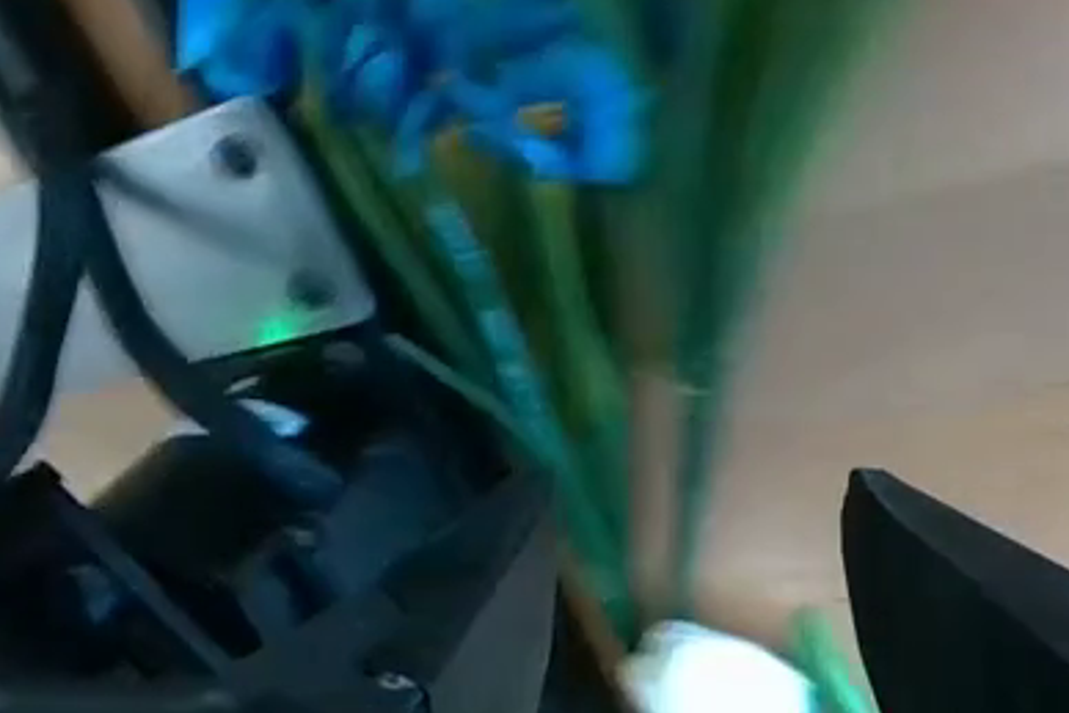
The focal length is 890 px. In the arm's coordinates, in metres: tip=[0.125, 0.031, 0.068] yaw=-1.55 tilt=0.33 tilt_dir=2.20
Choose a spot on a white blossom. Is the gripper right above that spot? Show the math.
White blossom: pixel (714, 692)
Going straight down, the gripper lands at: (759, 239)
Offset right in the image ~ 0.000 m
Offset up in the image ~ -0.131 m
Image right, in the arm's axes = (cos(yaw), sin(yaw)) = (cos(-1.55), sin(-1.55)) = (0.021, -1.000)
Image up, in the arm's axes = (-sin(yaw), cos(yaw)) = (1.000, 0.021)
Move = offset right * image right + offset up * image up = 0.000 * (0.021, -1.000) + (-0.131) * (1.000, 0.021) = (-0.131, -0.003) m
New position = tip + move = (0.125, 0.031) + (-0.131, -0.003) = (-0.006, 0.028) m
Distance to move = sqrt((-0.131)**2 + (-0.003)**2) = 0.131 m
Lined up (within 0.02 m)? 0.131 >= 0.02, so no
